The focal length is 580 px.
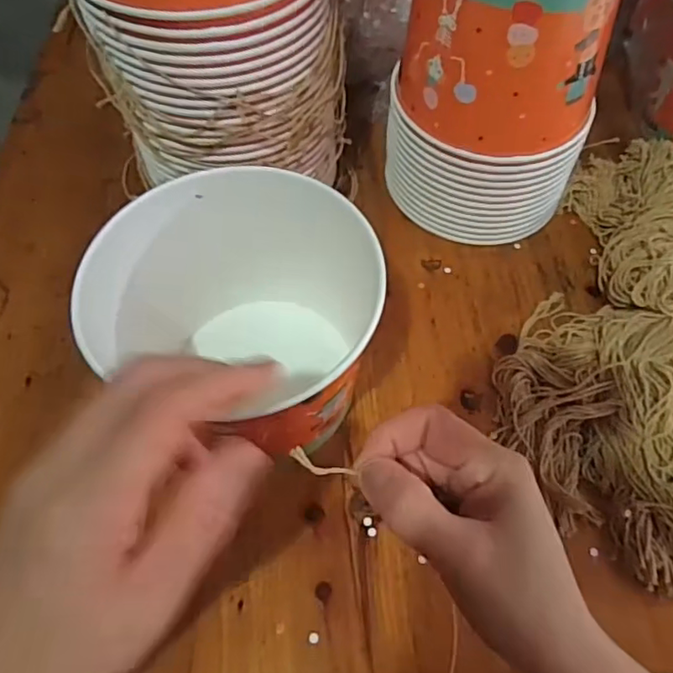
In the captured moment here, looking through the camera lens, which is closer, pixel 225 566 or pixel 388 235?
pixel 225 566

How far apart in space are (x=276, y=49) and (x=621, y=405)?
333mm

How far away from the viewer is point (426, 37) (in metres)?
0.38

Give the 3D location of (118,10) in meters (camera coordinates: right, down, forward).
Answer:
(-0.125, -0.190, 0.334)

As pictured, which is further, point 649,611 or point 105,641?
point 649,611

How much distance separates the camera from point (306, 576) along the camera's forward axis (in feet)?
1.23

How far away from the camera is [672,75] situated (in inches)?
19.34

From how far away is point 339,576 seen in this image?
0.37m

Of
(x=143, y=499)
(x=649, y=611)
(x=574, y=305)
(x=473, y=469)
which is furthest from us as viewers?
(x=574, y=305)

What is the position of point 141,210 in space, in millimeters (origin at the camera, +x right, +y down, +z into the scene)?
(-114, -76, 350)

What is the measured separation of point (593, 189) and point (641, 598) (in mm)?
333

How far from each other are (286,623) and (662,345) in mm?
311

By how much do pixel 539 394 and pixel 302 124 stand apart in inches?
10.27

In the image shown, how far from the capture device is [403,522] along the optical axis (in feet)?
0.76

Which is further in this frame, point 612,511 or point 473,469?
point 612,511

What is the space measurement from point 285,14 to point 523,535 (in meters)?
0.32

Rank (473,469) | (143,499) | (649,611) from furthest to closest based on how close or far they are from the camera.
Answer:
(649,611) > (473,469) > (143,499)

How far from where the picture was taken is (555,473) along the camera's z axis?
0.39 meters

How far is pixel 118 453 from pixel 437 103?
320 mm

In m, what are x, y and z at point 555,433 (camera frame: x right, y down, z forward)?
(0.154, 0.067, 0.399)

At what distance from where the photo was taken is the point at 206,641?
363mm

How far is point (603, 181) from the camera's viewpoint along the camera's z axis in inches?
19.93

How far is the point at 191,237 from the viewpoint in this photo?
38.7 centimetres
